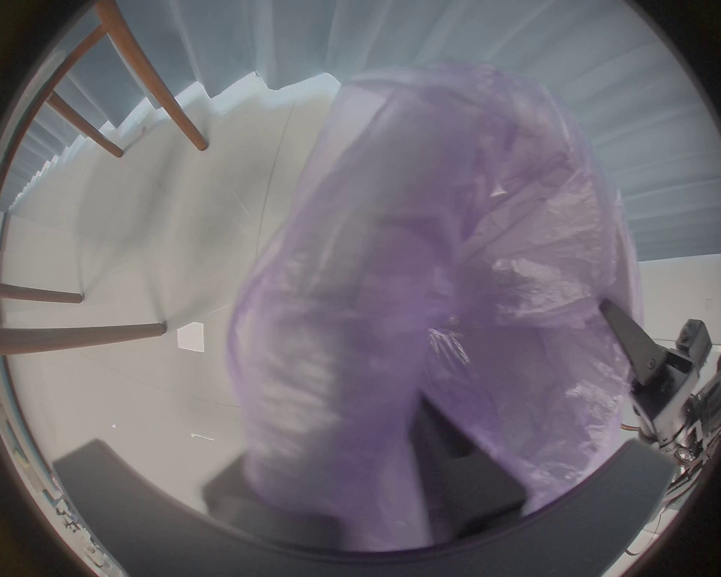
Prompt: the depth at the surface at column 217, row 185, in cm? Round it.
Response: 33 cm or so.

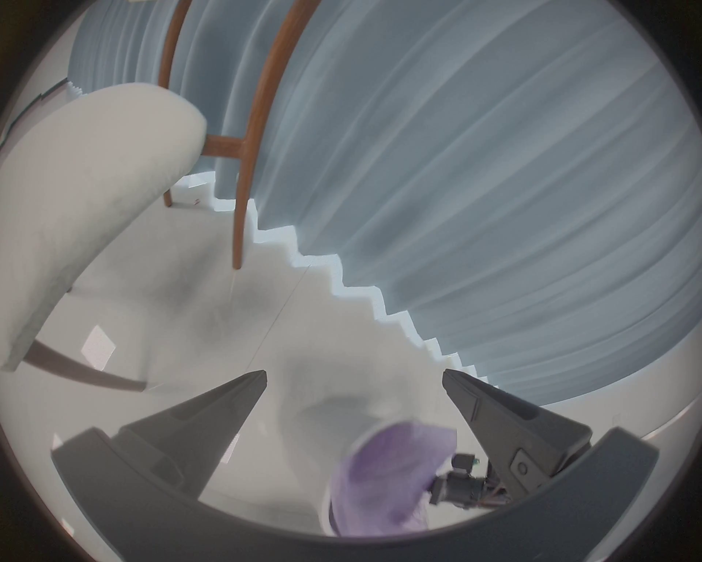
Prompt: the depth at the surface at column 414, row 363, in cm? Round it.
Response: 77 cm or so.

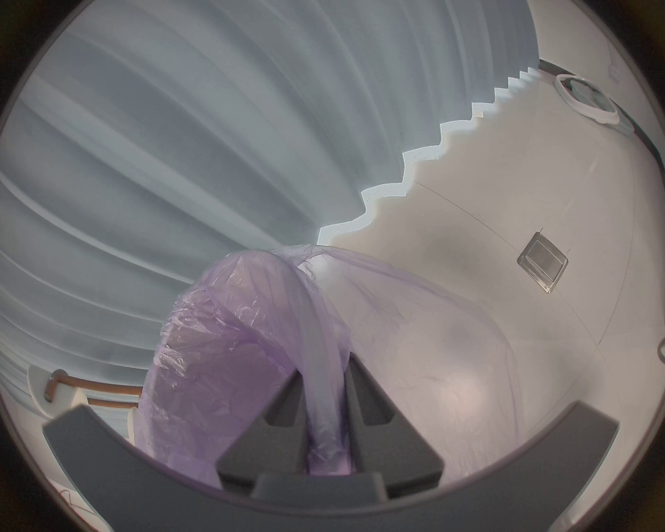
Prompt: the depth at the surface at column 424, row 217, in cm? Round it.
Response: 47 cm or so.

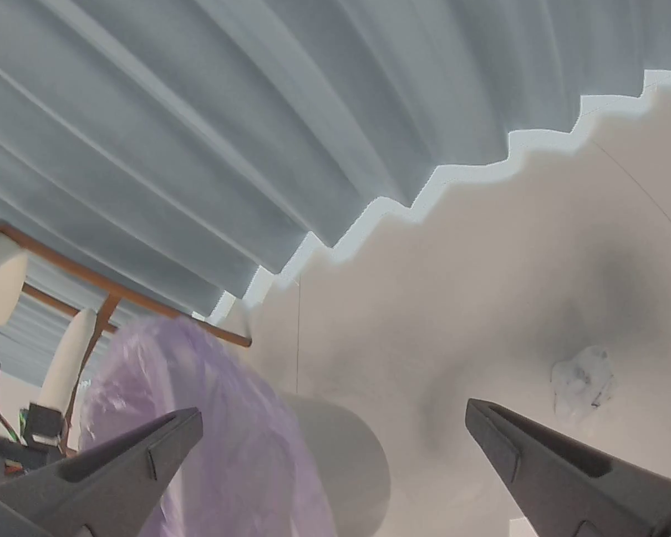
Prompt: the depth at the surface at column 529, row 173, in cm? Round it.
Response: 52 cm or so.

